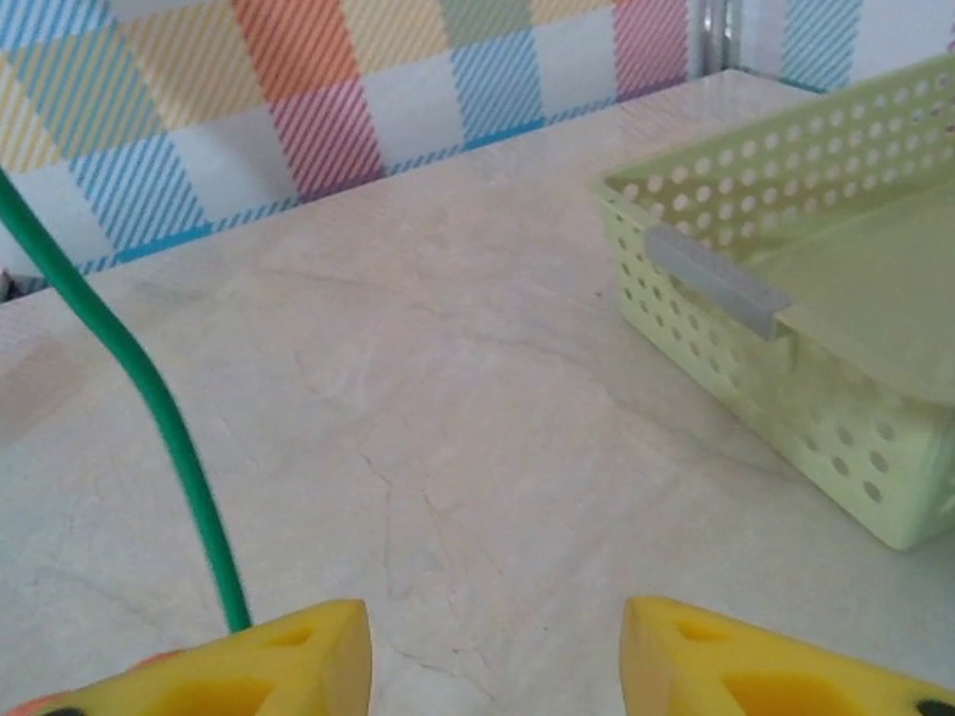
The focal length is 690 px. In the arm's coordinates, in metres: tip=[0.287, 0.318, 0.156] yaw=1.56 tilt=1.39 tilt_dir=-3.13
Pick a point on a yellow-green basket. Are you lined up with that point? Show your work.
Yellow-green basket: pixel (836, 258)
Spot straight below the gripper: below the picture
Gap right in the picture ≈ 0.183 m
Gap up in the picture ≈ 0.297 m
Picture right, in the arm's axes = (cos(yaw), sin(yaw)) = (cos(1.56), sin(1.56)) = (0.011, 1.000)
Picture up, in the arm's axes = (-sin(yaw), cos(yaw)) = (-1.000, 0.011)
Move = gap right · picture right + gap up · picture up = 0.183 · (0.011, 1.000) + 0.297 · (-1.000, 0.011) = (-0.295, 0.186) m
New position = tip + move = (0.287, 0.318) + (-0.295, 0.186) = (-0.008, 0.504) m
Distance to move = √((-0.295)² + 0.186²) = 0.349 m
Lined up (within 0.02 m)? 0.349 ≥ 0.02, so no
